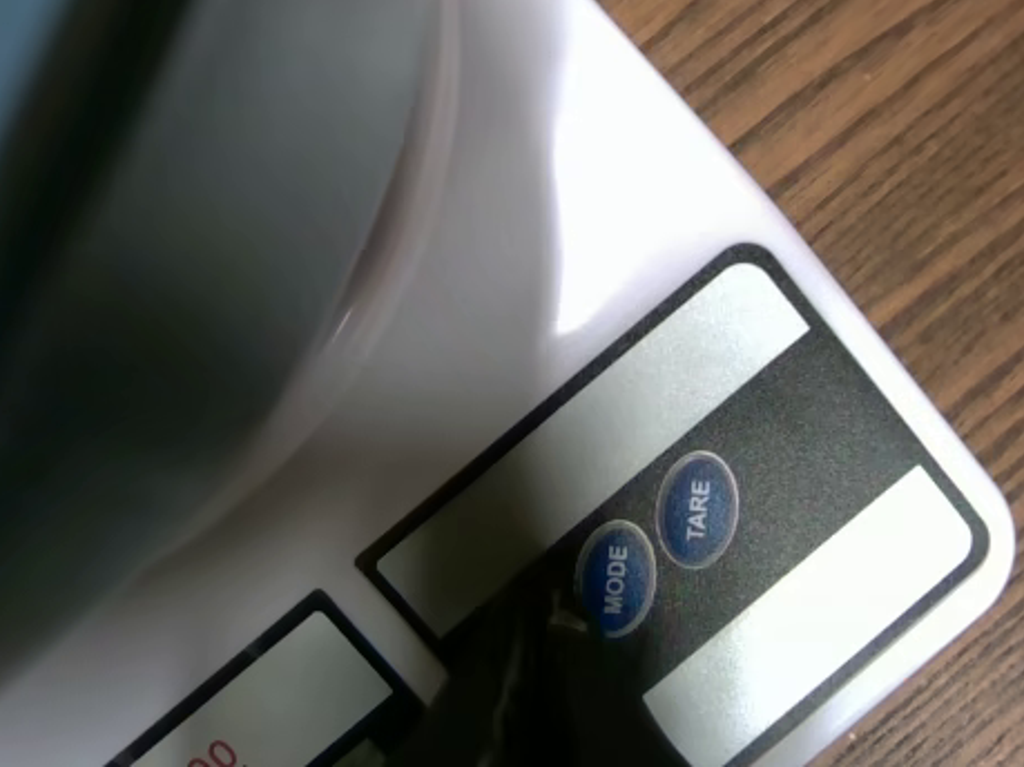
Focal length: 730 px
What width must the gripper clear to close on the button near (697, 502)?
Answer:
Approximately 1.1 cm.
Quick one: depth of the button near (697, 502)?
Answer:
Approximately 9.6 cm.
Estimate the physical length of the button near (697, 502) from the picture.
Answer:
Approximately 1.5 cm.
